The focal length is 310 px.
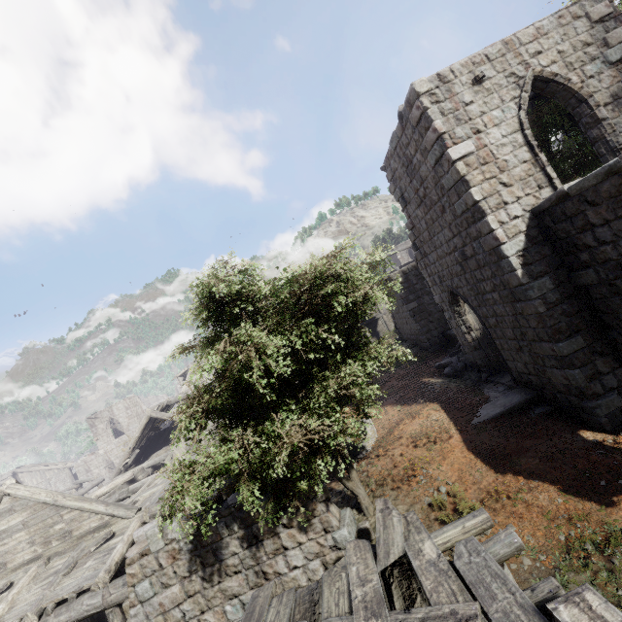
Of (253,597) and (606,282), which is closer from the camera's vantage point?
(253,597)

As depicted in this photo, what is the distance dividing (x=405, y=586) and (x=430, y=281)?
11418mm

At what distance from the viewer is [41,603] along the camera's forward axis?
9.43 metres

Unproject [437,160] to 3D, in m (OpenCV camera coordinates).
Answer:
(3.67, -4.34, 8.99)

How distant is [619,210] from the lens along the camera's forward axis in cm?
621

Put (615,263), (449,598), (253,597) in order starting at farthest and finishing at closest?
(615,263) > (253,597) > (449,598)

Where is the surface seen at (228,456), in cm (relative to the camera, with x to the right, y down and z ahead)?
(-135, 240, 513)

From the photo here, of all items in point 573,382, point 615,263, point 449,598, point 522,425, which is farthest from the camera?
point 522,425

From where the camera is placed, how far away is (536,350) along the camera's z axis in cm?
895

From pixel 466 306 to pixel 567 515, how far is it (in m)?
7.81

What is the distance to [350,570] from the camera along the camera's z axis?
16.6 ft

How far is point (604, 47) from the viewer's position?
8438mm

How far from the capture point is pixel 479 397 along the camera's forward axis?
455 inches

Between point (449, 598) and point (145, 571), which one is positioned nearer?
point (449, 598)

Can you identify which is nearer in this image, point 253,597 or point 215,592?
point 253,597

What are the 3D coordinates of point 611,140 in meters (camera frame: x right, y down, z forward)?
(7.97, -4.52, 8.24)

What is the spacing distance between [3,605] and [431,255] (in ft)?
62.2

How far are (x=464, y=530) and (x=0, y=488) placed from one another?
16.2 meters

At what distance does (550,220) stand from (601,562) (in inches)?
281

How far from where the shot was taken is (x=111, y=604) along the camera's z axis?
895 cm

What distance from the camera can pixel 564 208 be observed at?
7312 mm

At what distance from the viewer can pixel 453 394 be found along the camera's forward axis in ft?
40.2

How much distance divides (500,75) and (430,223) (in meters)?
4.34
